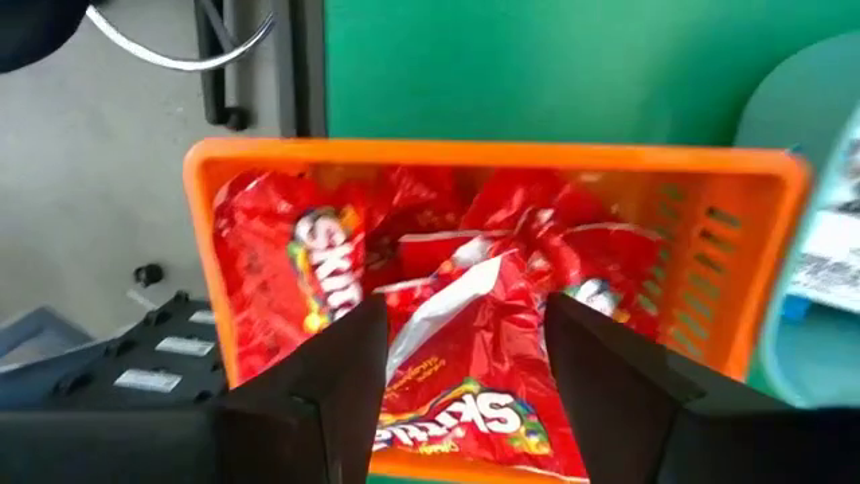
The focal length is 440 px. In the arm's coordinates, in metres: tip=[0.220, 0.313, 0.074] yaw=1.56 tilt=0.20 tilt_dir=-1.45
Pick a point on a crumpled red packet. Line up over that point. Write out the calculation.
Crumpled red packet: pixel (464, 316)
Going straight down, the gripper lands at: (478, 284)
Offset right in the picture: about -0.003 m
Offset up in the picture: about -0.010 m
Picture right, in the arm's axes = (cos(yaw), sin(yaw)) = (cos(1.56), sin(1.56)) = (0.011, 1.000)
Picture up, in the arm's axes = (-sin(yaw), cos(yaw)) = (-1.000, 0.011)
Move = offset right * picture right + offset up * picture up = -0.003 * (0.011, 1.000) + (-0.010) * (-1.000, 0.011) = (0.010, -0.003) m
New position = tip + move = (0.220, 0.313) + (0.010, -0.003) = (0.230, 0.310) m
Distance to move = sqrt(0.010^2 + (-0.003)^2) = 0.010 m
Lined up before moving (within 0.02 m)? 0.010 < 0.02, so yes
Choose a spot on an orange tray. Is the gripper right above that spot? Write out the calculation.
Orange tray: pixel (484, 160)
Going straight down, the gripper lands at: (478, 284)
Offset right in the picture: about 0.001 m
Offset up in the picture: about 0.038 m
Picture right, in the arm's axes = (cos(yaw), sin(yaw)) = (cos(1.56), sin(1.56)) = (0.011, 1.000)
Picture up, in the arm's axes = (-sin(yaw), cos(yaw)) = (-1.000, 0.011)
Move = offset right * picture right + offset up * picture up = 0.001 * (0.011, 1.000) + 0.038 * (-1.000, 0.011) = (-0.038, 0.001) m
New position = tip + move = (0.220, 0.313) + (-0.038, 0.001) = (0.182, 0.314) m
Distance to move = sqrt((-0.038)^2 + 0.001^2) = 0.038 m
Lined up (within 0.02 m)? 0.038 >= 0.02, so no
